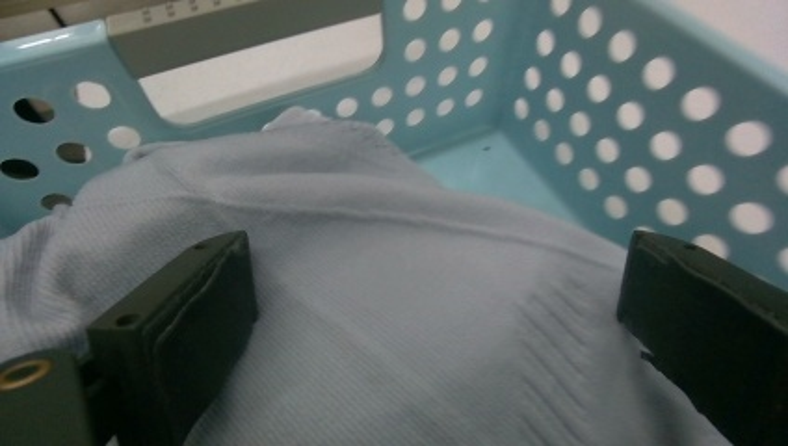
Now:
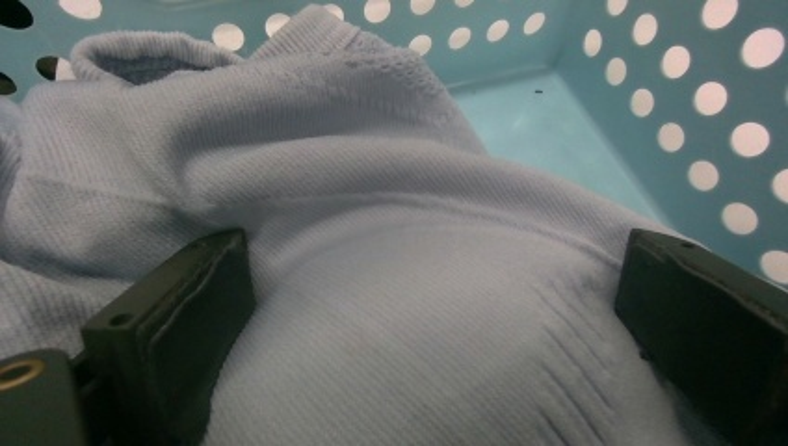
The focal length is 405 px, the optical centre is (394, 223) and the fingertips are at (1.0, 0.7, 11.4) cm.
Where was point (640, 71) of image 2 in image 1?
[558, 128]
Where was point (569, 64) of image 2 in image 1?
[508, 122]
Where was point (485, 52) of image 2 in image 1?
[438, 124]
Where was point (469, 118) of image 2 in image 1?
[432, 173]
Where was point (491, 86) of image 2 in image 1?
[447, 148]
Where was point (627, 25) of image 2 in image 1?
[542, 94]
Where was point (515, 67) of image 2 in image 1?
[464, 131]
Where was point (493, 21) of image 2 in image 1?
[440, 101]
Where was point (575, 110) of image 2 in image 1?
[517, 159]
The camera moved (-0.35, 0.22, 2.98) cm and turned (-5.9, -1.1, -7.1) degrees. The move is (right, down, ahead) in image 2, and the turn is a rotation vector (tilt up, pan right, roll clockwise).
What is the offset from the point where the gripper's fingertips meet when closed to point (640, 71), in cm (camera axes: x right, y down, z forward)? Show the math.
Same point in image 1: (558, 128)
Lens distortion: small
With the camera's turn undone = (558, 128) rotated by (5.9, 1.1, 7.1) degrees = (585, 104)
Parallax in x = 585 - 640 = -55 px
Pixels from centre = 585 - 394 = 191 px
Depth = (focal length * move right - pixels from centre * move ahead) / parallax = (405 * (-0.35) - 191 * 2.98) / (-55) = (-141.75 - 569.18) / (-55) = -710.93 / (-55) = 12.9 cm
Right of the camera = (x - centre x) * depth / focal length = (640 - 394) * 12.9 / 405 = 7.8 cm
Down from the camera = (y - centre y) * depth / focal length = (71 - 223) * 12.9 / 405 = -4.8 cm
From the fingertips = (right, down, depth) - fingertips = (7.8, -4.8, 12.9) - (1.0, 0.7, 11.4) = (6.8, -5.5, 1.5) cm
Between the fingers? no
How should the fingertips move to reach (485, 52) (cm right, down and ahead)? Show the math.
Same point in image 1: (438, 124)
Lens distortion: small
With the camera's turn undone = (438, 124) rotated by (5.9, 1.1, 7.1) degrees = (462, 85)
Parallax in y = 85 - 52 = 33 px
Pixels from centre = 85 - 223 = -138 px
Depth = (focal length * move down - pixels from centre * move ahead) / parallax = (405 * 0.22 - (-138) * 2.98) / 33 = (89.1 - (-411.24)) / 33 = 500.34 / 33 = 15.2 cm
Right of the camera = (x - centre x) * depth / focal length = (485 - 394) * 15.2 / 405 = 3.4 cm
Down from the camera = (y - centre y) * depth / focal length = (52 - 223) * 15.2 / 405 = -6.4 cm
From the fingertips = (right, down, depth) - fingertips = (3.4, -6.4, 15.2) - (1.0, 0.7, 11.4) = (2.4, -7.1, 3.8) cm
Between the fingers? no
